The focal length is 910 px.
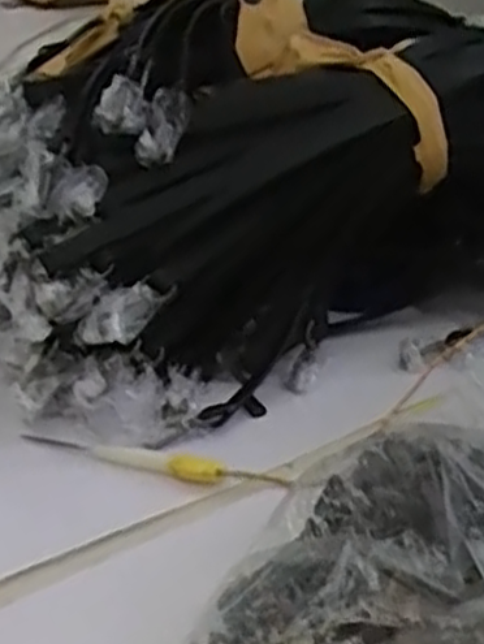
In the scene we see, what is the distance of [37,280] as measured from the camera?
570mm

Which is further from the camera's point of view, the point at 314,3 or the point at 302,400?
the point at 314,3

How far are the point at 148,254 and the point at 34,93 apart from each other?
144 millimetres

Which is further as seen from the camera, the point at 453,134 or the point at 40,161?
the point at 453,134

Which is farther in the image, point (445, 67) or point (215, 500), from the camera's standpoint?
point (445, 67)

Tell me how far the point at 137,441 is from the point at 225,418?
0.058 meters

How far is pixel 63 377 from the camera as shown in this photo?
1.861ft

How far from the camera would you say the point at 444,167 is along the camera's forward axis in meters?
0.634

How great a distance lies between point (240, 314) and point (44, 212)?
13.9cm

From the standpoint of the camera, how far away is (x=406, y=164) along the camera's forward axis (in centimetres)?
61.1

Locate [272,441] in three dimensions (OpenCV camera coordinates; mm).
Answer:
(19, 75, 575)

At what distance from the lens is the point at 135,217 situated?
587 millimetres

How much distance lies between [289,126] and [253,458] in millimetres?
223

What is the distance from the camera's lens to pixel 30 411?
1.897 feet

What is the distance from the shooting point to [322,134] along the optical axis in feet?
1.976

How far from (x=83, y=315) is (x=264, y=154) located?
161 millimetres

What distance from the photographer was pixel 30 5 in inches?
78.69

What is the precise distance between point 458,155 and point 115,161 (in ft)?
0.808

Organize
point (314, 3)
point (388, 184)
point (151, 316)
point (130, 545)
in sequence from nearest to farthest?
1. point (130, 545)
2. point (151, 316)
3. point (388, 184)
4. point (314, 3)

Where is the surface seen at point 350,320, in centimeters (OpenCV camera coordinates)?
(7.9, -0.1, 65.9)

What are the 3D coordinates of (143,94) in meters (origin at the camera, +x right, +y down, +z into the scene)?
(-0.065, -0.152, 0.613)

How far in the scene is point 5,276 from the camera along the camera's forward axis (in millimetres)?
579

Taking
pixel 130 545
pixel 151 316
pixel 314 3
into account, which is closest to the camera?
pixel 130 545
